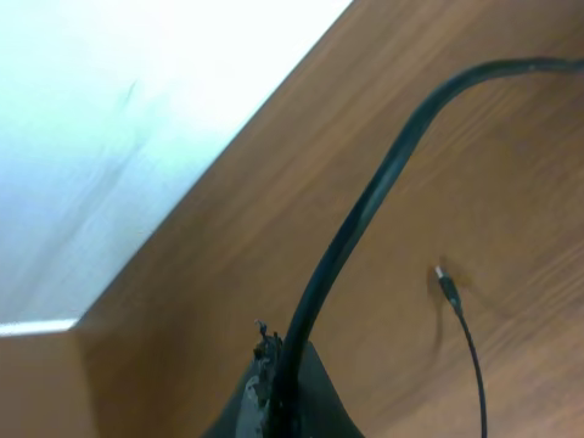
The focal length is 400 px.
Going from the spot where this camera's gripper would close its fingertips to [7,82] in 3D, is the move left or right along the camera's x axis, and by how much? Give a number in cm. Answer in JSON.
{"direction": "left", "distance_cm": 28.4}

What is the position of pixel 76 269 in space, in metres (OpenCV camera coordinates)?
(-0.364, 0.085, 0.664)

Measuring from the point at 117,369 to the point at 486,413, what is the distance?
0.589 m

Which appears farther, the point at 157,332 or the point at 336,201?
the point at 157,332

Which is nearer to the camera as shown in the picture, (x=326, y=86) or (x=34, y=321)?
(x=326, y=86)

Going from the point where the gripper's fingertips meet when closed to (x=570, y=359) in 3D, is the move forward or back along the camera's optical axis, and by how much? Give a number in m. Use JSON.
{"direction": "forward", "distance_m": 0.222}

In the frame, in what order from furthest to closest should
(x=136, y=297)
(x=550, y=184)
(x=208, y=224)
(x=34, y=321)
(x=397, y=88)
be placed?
(x=34, y=321) → (x=136, y=297) → (x=208, y=224) → (x=397, y=88) → (x=550, y=184)

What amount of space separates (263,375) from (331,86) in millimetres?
473

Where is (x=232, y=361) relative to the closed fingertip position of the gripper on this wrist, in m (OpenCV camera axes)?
(-0.079, 0.158, 0.435)

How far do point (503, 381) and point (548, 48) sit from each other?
1.001 feet

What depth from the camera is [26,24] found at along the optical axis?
0.363 meters

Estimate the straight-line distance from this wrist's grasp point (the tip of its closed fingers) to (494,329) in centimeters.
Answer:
32.2

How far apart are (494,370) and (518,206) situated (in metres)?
0.149

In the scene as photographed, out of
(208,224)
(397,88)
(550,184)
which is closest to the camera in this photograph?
(550,184)

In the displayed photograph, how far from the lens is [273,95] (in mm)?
558

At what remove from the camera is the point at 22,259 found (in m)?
0.589

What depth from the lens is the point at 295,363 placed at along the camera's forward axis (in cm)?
7.8

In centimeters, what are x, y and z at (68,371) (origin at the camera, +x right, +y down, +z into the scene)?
(-41.2, 28.2, 72.5)

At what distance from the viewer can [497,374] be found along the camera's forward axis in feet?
1.134

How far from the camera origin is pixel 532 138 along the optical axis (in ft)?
1.171

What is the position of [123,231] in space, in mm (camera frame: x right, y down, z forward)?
(-275, 21, 646)

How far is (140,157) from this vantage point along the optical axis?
54.5 centimetres

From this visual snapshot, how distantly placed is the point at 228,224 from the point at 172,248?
0.130 metres

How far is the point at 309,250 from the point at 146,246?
1.115ft

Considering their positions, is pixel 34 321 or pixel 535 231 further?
pixel 34 321

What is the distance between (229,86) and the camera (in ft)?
1.710

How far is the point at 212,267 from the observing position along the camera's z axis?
58.0cm
